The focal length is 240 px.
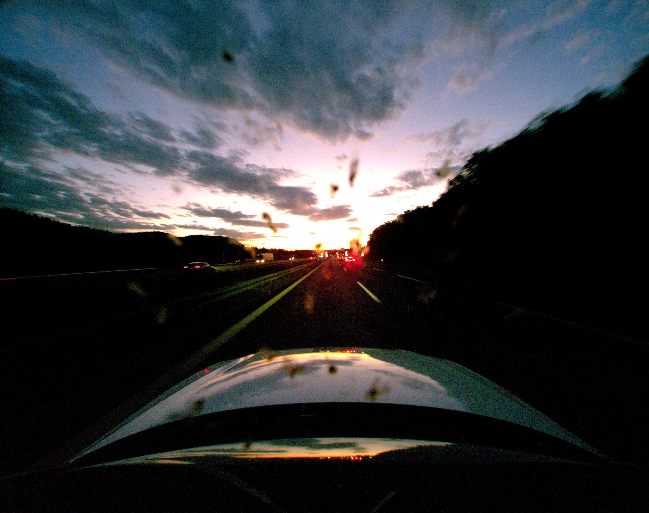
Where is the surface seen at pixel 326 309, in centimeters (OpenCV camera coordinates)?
(-6, 154, 698)

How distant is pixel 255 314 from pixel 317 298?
8.96 feet

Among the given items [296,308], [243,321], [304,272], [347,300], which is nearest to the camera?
[243,321]

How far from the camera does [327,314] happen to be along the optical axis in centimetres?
640

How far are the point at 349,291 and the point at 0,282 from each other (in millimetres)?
22537

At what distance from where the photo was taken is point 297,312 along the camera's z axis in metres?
6.63

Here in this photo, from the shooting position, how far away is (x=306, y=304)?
302 inches

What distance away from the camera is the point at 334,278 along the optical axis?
651 inches

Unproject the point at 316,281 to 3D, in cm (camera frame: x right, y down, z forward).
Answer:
(-79, 161, 1519)

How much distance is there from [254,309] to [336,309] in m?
2.45

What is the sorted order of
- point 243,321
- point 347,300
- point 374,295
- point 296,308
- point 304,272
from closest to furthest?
point 243,321 → point 296,308 → point 347,300 → point 374,295 → point 304,272

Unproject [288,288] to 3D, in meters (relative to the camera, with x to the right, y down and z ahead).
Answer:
(-2.00, 1.61, 11.91)

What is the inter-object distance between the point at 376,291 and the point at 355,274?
917 cm

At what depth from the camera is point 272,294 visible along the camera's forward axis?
393 inches

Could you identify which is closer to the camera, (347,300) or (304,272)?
(347,300)

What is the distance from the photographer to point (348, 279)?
53.8 feet

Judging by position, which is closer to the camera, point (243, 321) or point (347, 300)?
point (243, 321)

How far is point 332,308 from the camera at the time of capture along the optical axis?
7.18 metres

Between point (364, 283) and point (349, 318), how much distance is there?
765cm

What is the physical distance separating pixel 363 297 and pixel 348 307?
1847 millimetres

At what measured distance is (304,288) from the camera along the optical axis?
11611 millimetres

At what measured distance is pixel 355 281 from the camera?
1489 centimetres
